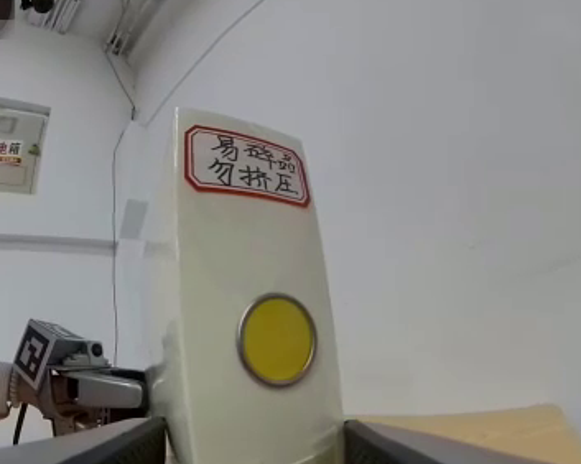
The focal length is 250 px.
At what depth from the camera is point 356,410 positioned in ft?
1.445

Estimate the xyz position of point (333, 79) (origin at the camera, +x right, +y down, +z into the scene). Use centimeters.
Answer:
(11.1, -37.8, 60.3)

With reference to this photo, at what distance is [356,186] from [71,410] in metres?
0.597

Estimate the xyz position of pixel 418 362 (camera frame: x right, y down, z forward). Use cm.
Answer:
(24.9, 23.0, 40.3)

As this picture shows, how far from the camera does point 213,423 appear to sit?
63 millimetres

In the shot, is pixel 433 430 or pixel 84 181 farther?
pixel 84 181

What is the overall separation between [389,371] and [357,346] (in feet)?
0.263

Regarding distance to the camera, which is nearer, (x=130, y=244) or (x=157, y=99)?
(x=130, y=244)

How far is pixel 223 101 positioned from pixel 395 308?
0.817m

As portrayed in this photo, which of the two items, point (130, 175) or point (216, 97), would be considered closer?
point (216, 97)

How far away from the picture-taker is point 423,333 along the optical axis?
41.2 cm

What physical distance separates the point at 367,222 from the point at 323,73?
1.338 feet

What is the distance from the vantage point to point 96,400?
0.502 feet

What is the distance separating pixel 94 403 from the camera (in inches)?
5.95

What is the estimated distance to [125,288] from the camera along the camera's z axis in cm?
89.4

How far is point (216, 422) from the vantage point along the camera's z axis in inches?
2.50

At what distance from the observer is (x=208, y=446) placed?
59 mm
